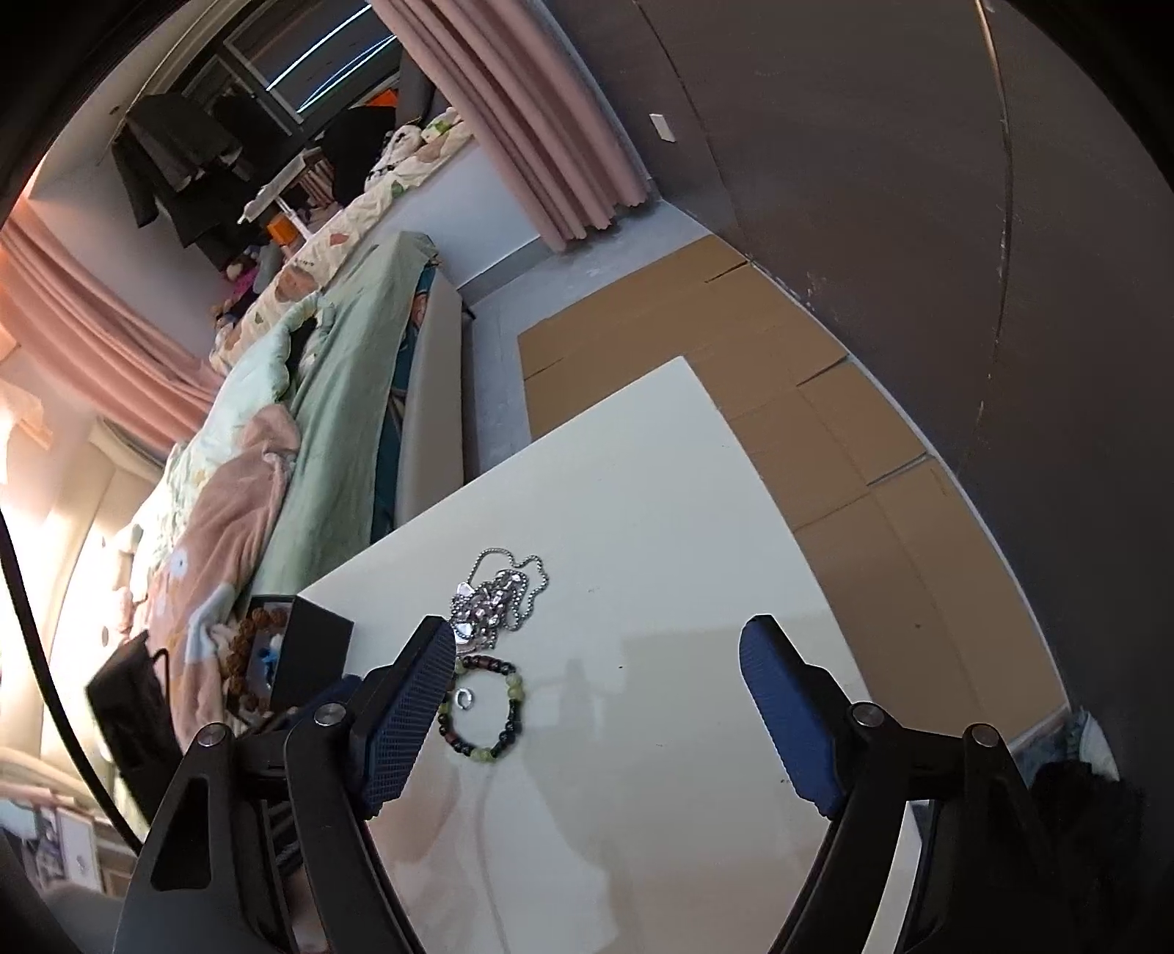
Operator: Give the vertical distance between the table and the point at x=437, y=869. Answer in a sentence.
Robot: The point at x=437, y=869 is 0.0 centimetres above the table.
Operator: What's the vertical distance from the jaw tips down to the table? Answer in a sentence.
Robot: To bring its tips level with the table, the hand must descend 8.4 centimetres.
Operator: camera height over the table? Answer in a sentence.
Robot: The lens's height over the table is 19.9 centimetres.
